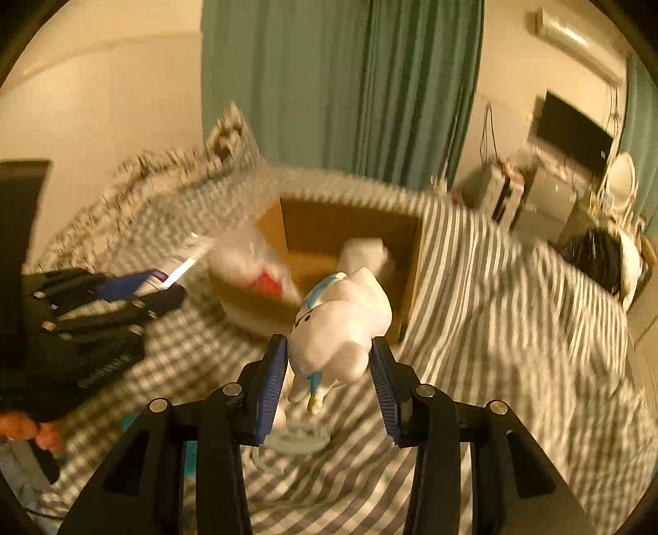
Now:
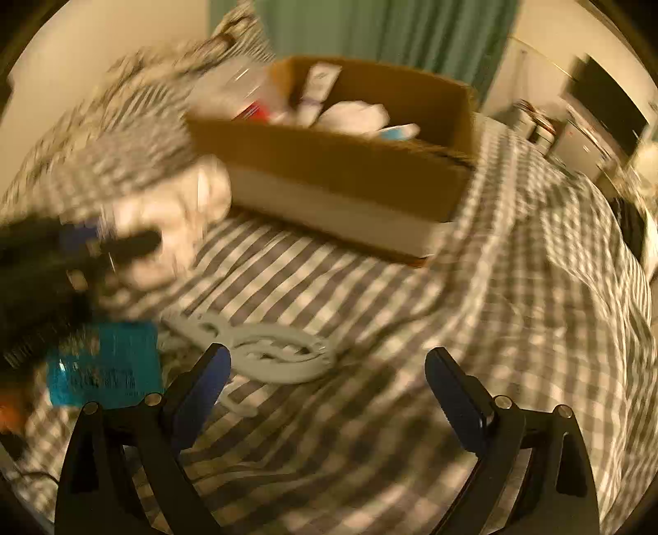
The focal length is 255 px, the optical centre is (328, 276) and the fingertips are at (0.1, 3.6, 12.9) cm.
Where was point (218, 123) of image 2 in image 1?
[239, 288]
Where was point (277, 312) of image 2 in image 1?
[291, 411]
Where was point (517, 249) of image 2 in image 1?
[465, 341]
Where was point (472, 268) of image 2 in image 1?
[422, 368]
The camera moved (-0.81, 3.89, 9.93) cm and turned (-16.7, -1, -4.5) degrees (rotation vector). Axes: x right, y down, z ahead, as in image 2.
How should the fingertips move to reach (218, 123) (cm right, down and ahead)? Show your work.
In image 1: (239, 288)
Lens distortion: too large to triangulate
Estimated depth ~ 14.0 cm
Right of the camera ~ -7.6 cm
Down from the camera ~ -10.5 cm
From the fingertips = (right, down, depth) - fingertips = (-7.6, -10.5, 14.0) - (0.1, 3.6, 12.9) = (-7.7, -14.1, 1.1) cm
Is that point where the fingertips would close? no
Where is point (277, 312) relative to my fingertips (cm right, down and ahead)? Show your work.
In image 1: (291, 411)
Lens distortion: too large to triangulate
Estimated depth ~ 17.7 cm
Right of the camera = (x - centre x) * depth / focal length = (277 - 328) * 17.7 / 255 = -3.5 cm
Down from the camera = (y - centre y) * depth / focal length = (312 - 276) * 17.7 / 255 = 2.5 cm
From the fingertips = (right, down, depth) - fingertips = (-3.5, 2.5, 17.7) - (0.1, 3.6, 12.9) = (-3.6, -1.1, 4.8) cm
Is that point where the fingertips would close? no
